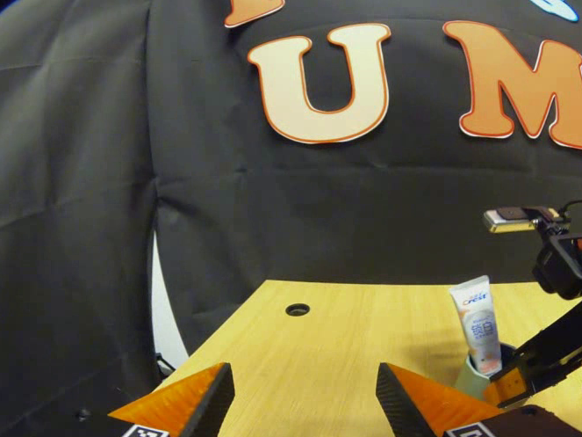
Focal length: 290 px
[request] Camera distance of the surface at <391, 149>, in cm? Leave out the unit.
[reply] 56.5
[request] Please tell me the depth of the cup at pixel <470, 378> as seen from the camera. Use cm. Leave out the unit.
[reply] 23.1
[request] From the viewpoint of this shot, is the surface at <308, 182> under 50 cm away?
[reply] Nope.
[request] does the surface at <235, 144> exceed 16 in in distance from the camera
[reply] Yep.
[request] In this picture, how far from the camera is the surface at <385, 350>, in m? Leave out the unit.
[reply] 0.404
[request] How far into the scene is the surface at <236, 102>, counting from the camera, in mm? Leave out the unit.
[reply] 636
